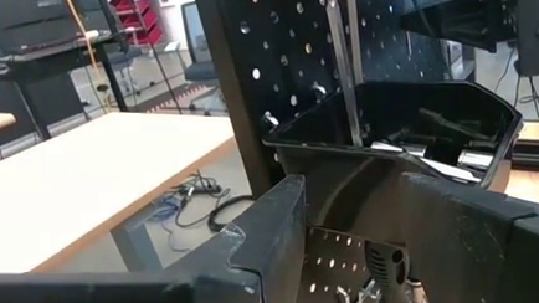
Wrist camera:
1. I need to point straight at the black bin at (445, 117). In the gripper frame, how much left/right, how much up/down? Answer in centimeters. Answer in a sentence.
Aligning the claw with the black bin at (445, 117) in the end effector's frame takes 6.6 cm right and 2.8 cm down.
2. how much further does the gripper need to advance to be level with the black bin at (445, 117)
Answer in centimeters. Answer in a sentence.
The along-axis distance from the fingertips to the black bin works out to 14.2 cm.
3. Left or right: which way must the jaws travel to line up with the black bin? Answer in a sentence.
To grasp the black bin, the jaws have to slide right.
